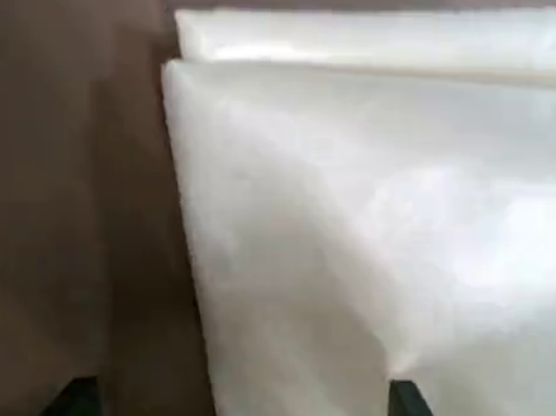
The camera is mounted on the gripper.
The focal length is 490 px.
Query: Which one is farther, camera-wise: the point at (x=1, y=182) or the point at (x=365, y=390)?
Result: The point at (x=365, y=390).
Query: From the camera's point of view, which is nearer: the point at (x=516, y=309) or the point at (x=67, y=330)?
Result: The point at (x=67, y=330).
